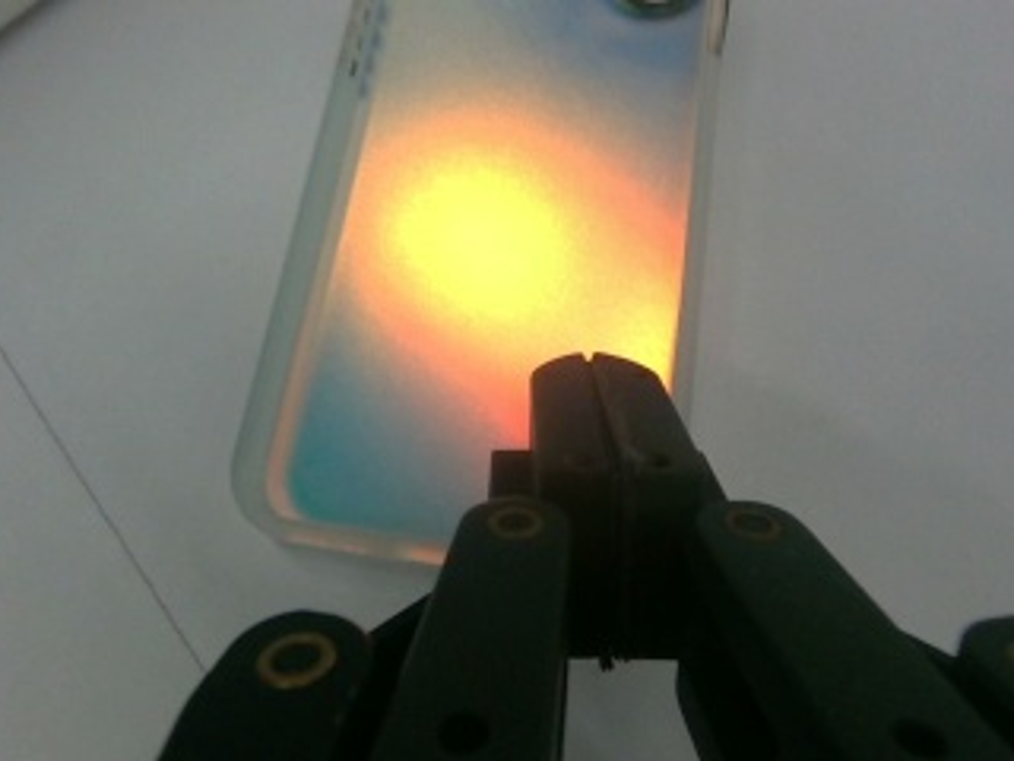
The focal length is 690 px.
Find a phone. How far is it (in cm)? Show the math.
Pixel: (495, 248)
Edges: (289, 250), (689, 293)
Span in pixels = sqrt((689 - 289)^2 + (293 - 250)^2) = 402 px
True span: about 7.6 cm
Distance from the camera = focal length * true span / span in pixels = 690 * 7.6 / 402 = 13.0 cm
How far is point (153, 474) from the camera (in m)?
0.125
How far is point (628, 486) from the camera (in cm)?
7.4
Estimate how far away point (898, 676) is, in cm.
5.0
